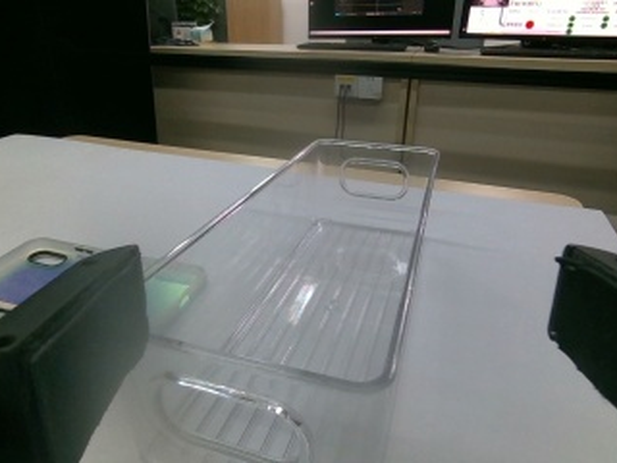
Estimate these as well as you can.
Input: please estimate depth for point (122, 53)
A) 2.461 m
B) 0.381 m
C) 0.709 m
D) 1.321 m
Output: D
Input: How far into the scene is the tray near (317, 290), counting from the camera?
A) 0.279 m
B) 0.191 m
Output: A
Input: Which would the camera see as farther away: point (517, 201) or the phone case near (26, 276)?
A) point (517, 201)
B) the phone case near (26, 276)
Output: A
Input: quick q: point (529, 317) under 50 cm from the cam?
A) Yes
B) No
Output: A
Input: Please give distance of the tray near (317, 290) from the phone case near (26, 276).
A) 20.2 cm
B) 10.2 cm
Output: A
